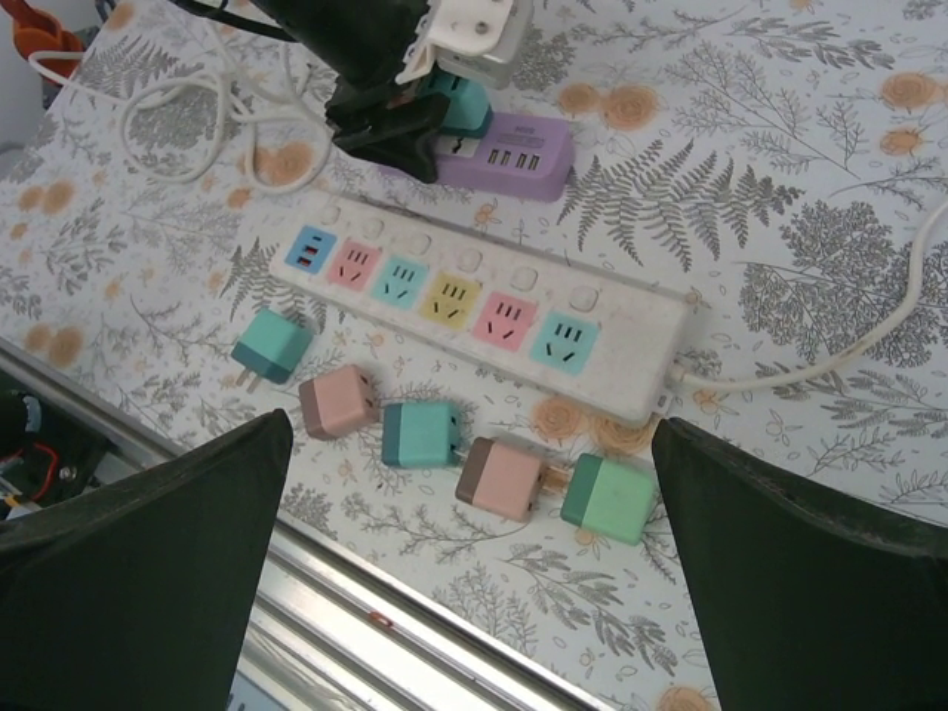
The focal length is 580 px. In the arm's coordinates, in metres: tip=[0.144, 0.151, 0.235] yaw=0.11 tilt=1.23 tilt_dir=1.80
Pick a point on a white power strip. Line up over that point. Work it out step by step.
White power strip: pixel (573, 332)
Spot straight below the gripper: (582, 500)
Offset right in the picture ≈ 0.001 m
Offset up in the picture ≈ 0.099 m
Picture right, in the arm's axes = (cos(yaw), sin(yaw)) = (cos(0.11), sin(0.11)) = (0.994, 0.110)
Picture up, in the arm's axes = (-sin(yaw), cos(yaw)) = (-0.110, 0.994)
Move = offset right × picture right + offset up × picture up = 0.001 × (0.994, 0.110) + 0.099 × (-0.110, 0.994) = (-0.010, 0.099) m
Goal = tip + move = (0.144, 0.151) + (-0.010, 0.099) = (0.134, 0.250) m
Distance to move = √((-0.010)² + 0.099²) = 0.100 m
Lined up already (within 0.02 m)? 0.100 ≥ 0.02, so no
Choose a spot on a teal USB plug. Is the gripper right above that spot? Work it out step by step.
Teal USB plug: pixel (468, 111)
Spot straight below the gripper: (582, 500)
Offset right in the picture ≈ -0.057 m
Offset up in the picture ≈ 0.256 m
Picture right, in the arm's axes = (cos(yaw), sin(yaw)) = (cos(0.11), sin(0.11)) = (0.994, 0.110)
Picture up, in the arm's axes = (-sin(yaw), cos(yaw)) = (-0.110, 0.994)
Move = offset right × picture right + offset up × picture up = -0.057 × (0.994, 0.110) + 0.256 × (-0.110, 0.994) = (-0.085, 0.248) m
Goal = tip + move = (0.144, 0.151) + (-0.085, 0.248) = (0.059, 0.399) m
Distance to move = √((-0.085)² + 0.248²) = 0.262 m
Lined up (within 0.02 m)? 0.262 ≥ 0.02, so no
